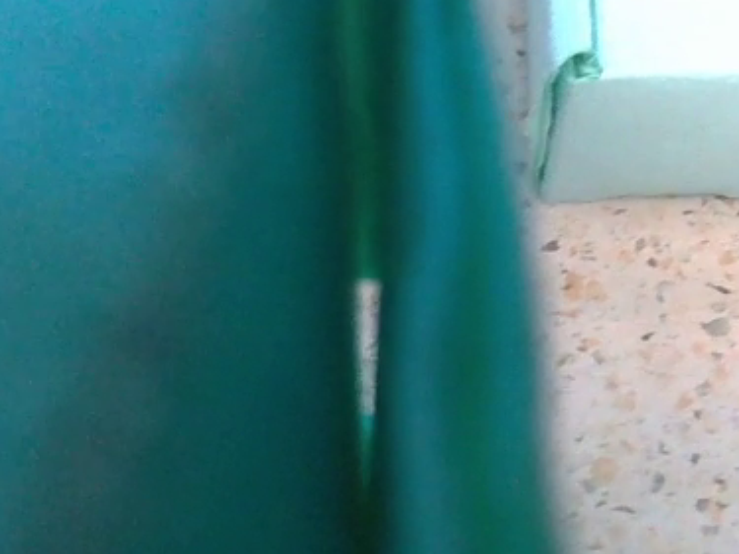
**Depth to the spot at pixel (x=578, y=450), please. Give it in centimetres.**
13.5cm

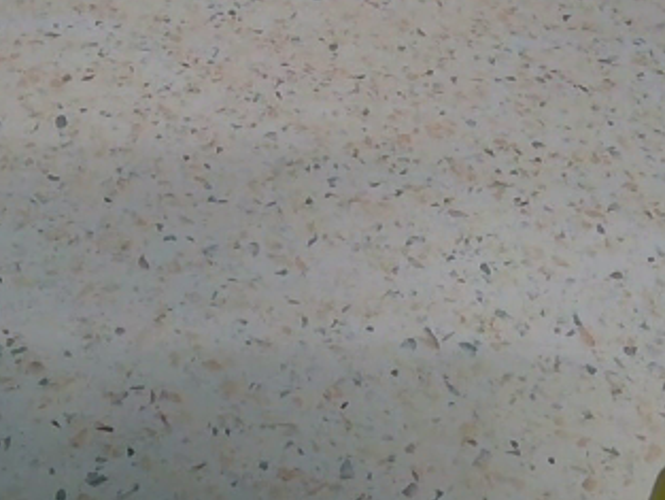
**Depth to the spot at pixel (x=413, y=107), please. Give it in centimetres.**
26.5cm

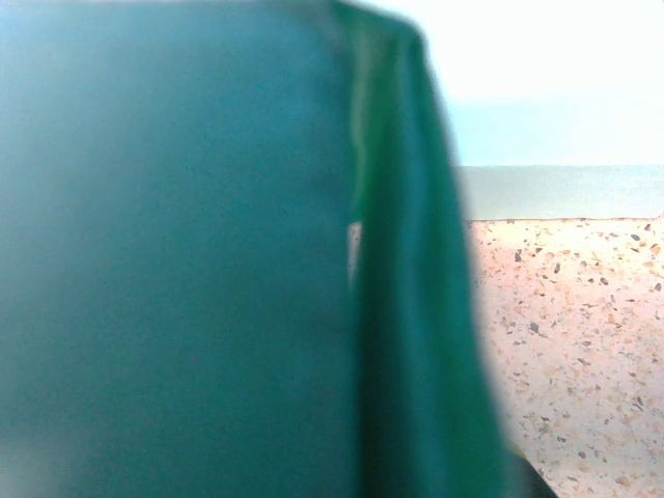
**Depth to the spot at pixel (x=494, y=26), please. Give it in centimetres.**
18.2cm

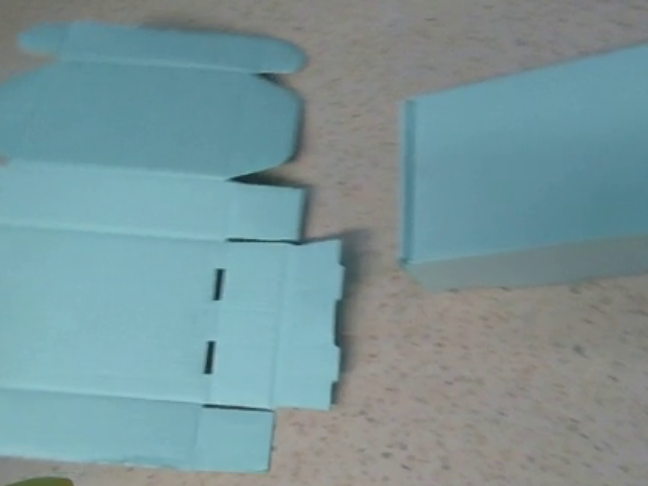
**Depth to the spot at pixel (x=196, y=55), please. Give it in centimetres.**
46.2cm

